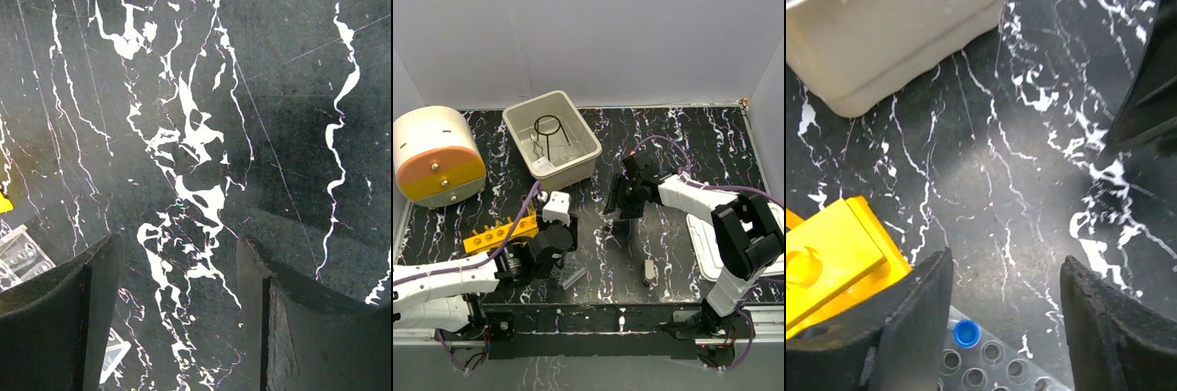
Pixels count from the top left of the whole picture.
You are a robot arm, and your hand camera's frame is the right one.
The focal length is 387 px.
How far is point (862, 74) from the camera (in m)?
0.260
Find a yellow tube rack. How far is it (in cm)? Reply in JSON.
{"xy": [790, 275], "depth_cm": 18.0}
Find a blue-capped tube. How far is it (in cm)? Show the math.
Location: (967, 334)
Opposite edges: (967, 319), (967, 348)
Apparent span = 348 - 319 = 29 px
Physical span: about 1.9 cm
Depth = focal length * physical span / apparent span = 387 * 1.9 / 29 = 25.4 cm
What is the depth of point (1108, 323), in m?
0.083
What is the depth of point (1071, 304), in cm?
11.9
